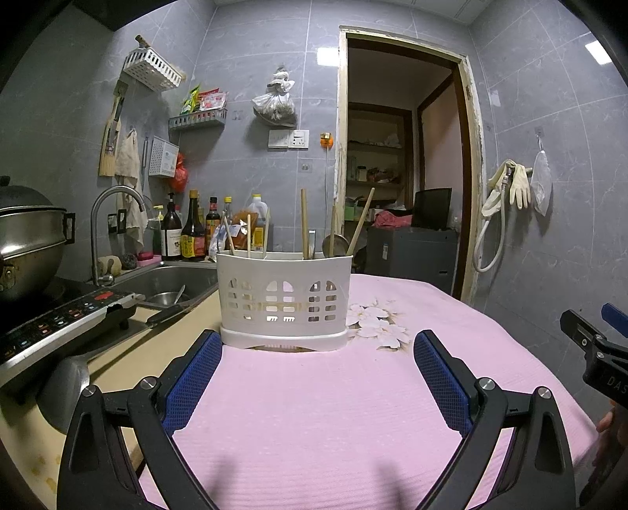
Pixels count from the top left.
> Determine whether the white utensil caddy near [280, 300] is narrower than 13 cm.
no
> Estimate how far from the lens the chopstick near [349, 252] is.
31.6 cm
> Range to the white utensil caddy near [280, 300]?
29.5 cm
